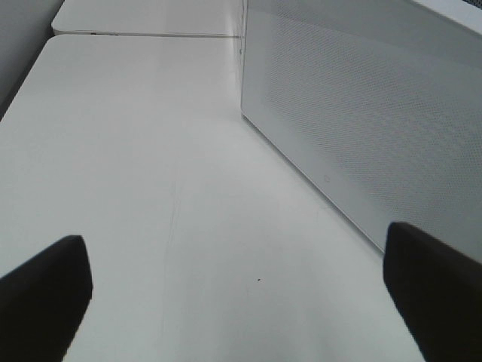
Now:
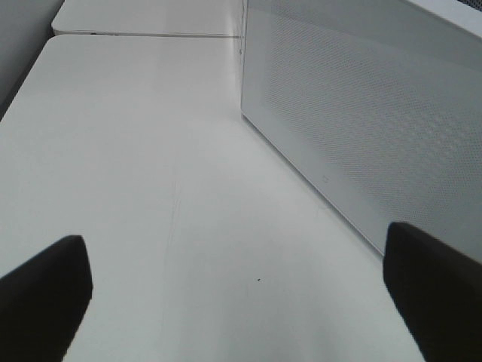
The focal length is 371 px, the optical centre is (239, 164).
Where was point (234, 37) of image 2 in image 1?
[234, 37]
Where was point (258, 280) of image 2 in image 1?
[258, 280]
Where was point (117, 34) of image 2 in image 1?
[116, 34]
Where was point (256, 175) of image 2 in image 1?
[257, 175]
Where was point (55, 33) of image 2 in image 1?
[55, 33]
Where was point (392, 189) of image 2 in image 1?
[394, 190]
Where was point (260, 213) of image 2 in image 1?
[261, 213]
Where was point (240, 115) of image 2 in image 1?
[240, 115]
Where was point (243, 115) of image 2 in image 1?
[243, 115]
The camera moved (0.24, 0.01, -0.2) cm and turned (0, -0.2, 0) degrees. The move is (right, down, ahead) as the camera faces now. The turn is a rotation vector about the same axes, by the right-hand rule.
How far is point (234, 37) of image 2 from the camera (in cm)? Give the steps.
In image 1: (234, 37)
Lens distortion: small
With the camera's turn undone = (234, 37) rotated by (0, 0.2, 0) degrees = (235, 37)
Parallax in x = 235 - 234 = 1 px, too small to triangulate
Depth by eye ≈ 69.6 cm
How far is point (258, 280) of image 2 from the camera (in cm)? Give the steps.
In image 1: (258, 280)
Lens distortion: small
With the camera's turn undone = (258, 280) rotated by (0, 0.2, 0) degrees = (259, 280)
Parallax in x = 259 - 258 = 1 px, too small to triangulate
Depth by eye ≈ 38.3 cm
